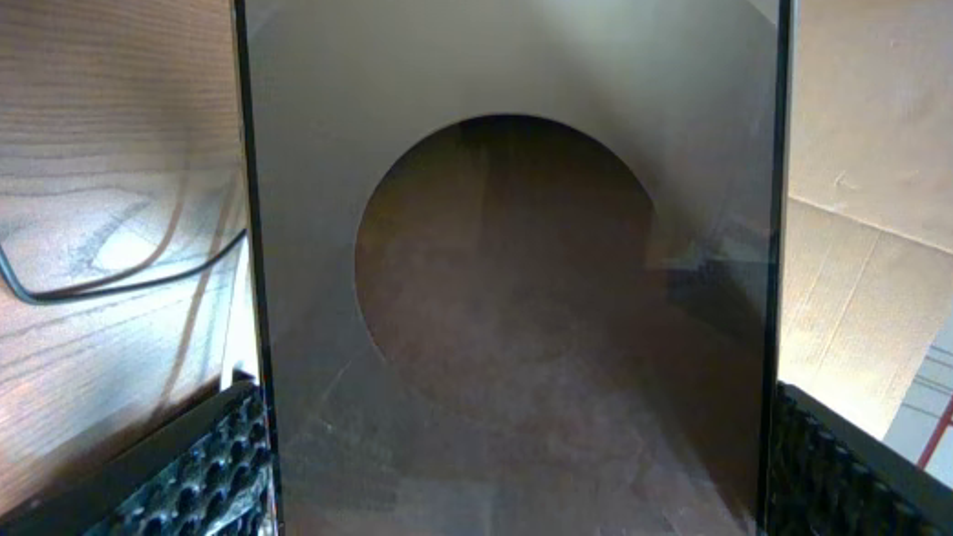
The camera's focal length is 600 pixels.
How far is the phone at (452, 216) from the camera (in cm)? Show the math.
Physical size ≈ 7.9 cm
Endpoints: (250, 219), (781, 213)
Size in the image = √((781 - 250)² + (219 - 213)²) = 531 px
Distance from the camera = focal length · physical size / size in the image = 600 · 7.9 / 531 = 8.9 cm
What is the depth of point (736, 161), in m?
0.086
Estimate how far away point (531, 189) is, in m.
0.087
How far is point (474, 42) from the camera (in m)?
0.084
